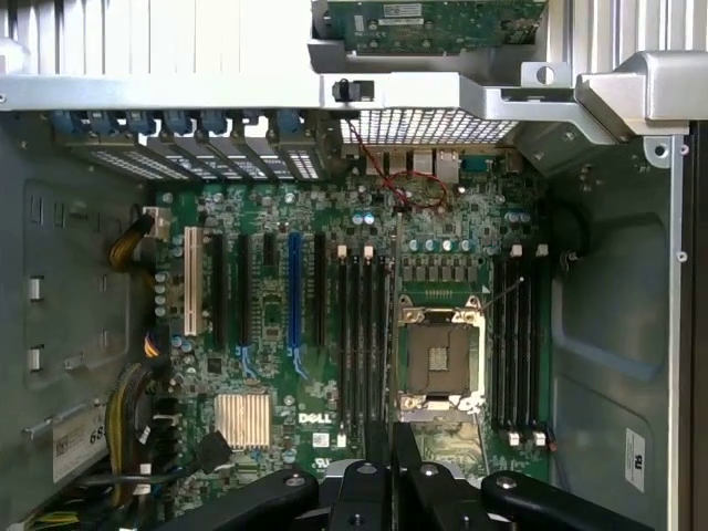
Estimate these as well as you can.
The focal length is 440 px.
Query: How much is the distance from the motherboard @ (277, 331) to the spot at pixel (90, 314)? Roughly is fine.
Result: About 13cm.
Query: Camera distance of the motherboard @ (277, 331)? Roughly is fine.
Result: Close to 36cm.
Query: Compute the depth of the spot at pixel (636, 490) in camera coordinates. Roughly is fine.
Result: Its depth is about 24cm.
